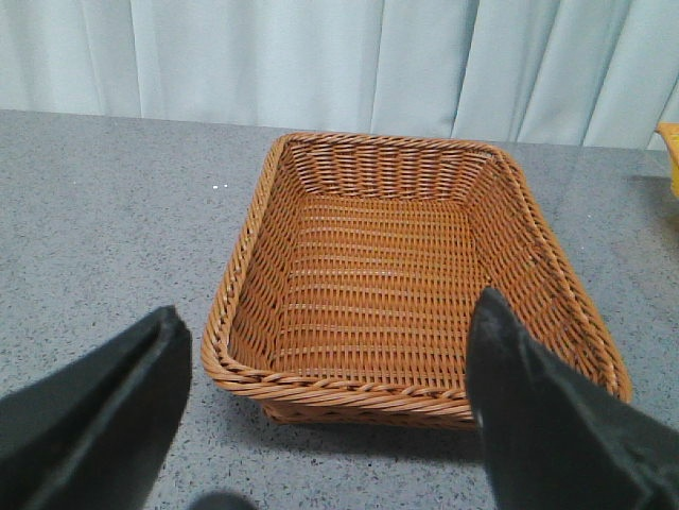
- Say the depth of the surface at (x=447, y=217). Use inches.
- It's 20.7 inches away.
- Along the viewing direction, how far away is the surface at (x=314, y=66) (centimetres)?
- Roughly 68.3 centimetres from the viewpoint.
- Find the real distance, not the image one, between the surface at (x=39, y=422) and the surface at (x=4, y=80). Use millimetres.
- My estimate is 775 millimetres.
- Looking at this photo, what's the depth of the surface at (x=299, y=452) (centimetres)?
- It's 31.3 centimetres away.
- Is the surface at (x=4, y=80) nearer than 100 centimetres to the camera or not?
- Yes
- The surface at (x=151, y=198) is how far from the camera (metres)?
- It's 0.544 metres away.
